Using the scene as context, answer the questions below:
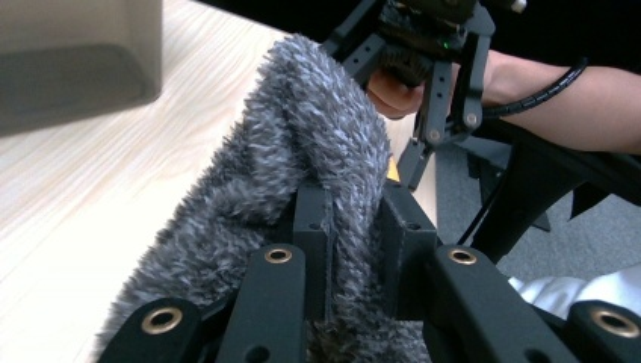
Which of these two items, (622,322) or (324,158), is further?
(324,158)

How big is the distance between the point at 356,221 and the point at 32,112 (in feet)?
1.00

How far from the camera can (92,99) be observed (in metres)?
0.29

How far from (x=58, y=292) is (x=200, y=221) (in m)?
0.16

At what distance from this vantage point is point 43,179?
0.816 feet

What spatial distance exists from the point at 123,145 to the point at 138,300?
0.23 m

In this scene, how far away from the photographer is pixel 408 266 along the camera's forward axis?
0.255 feet

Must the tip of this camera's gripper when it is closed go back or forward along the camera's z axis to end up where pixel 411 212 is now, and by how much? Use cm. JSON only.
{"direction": "back", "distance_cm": 2.9}

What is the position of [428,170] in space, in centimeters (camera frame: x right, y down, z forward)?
(12.1, -1.3, 36.9)

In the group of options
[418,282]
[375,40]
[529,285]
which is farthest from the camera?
[529,285]

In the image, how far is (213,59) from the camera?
1.333ft

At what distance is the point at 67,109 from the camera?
0.28m

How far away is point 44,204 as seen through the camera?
23.6 centimetres

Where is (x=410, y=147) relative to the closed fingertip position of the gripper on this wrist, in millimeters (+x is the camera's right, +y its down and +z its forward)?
(36, -25, 53)

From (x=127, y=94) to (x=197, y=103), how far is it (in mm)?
65

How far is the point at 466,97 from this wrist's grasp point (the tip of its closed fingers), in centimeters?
10.5

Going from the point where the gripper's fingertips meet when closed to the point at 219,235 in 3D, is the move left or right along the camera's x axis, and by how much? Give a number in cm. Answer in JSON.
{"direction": "left", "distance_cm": 4.2}

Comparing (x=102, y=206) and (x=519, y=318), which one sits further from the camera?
(x=102, y=206)

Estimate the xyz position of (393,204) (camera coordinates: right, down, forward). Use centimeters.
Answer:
(2.0, 0.6, 8.8)

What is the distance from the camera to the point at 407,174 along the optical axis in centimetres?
16.1

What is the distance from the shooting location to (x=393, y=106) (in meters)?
0.24

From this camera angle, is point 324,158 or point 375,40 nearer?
point 324,158

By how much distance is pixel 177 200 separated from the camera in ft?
0.87

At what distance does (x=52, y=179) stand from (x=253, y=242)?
237 mm

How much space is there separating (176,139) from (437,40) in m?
0.24

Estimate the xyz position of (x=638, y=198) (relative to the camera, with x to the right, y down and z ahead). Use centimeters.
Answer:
(37.5, 2.0, 38.5)

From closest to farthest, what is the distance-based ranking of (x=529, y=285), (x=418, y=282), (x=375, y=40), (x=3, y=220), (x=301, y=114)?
(x=418, y=282) → (x=301, y=114) → (x=375, y=40) → (x=3, y=220) → (x=529, y=285)
